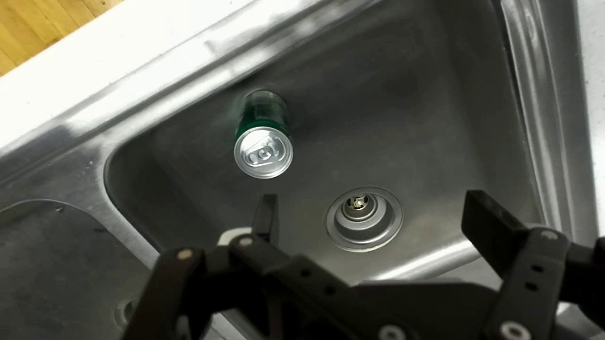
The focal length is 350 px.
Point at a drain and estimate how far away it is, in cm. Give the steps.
Position in the image: (364, 218)
Opposite edges: (326, 219), (402, 219)
Span in the image = 402 - 326 = 76 px
Real span ≈ 11.2 cm
Distance from the camera = focal length × real span / span in the image = 350 × 11.2 / 76 = 51.6 cm
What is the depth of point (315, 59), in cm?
37.8
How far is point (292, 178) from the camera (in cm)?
45.6
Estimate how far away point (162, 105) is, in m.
0.271
